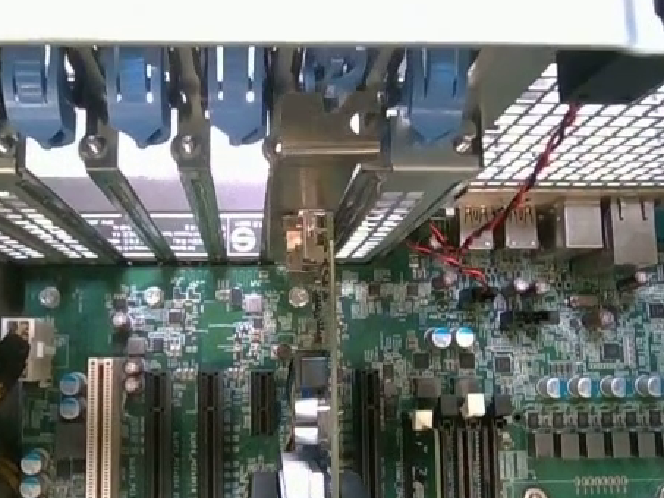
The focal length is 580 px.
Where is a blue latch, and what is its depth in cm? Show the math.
Pixel: (35, 88)
Opposite edges: (3, 97), (69, 97)
Size in the image = 69 - 3 = 66 px
True size ~ 1.2 cm
Depth = focal length * true size / size in the image = 580 * 1.2 / 66 = 10.5 cm
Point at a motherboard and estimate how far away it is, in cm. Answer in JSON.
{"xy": [528, 403], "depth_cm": 23.2}
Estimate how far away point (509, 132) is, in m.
0.156
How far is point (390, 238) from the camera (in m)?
0.190
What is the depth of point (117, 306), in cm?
23.2
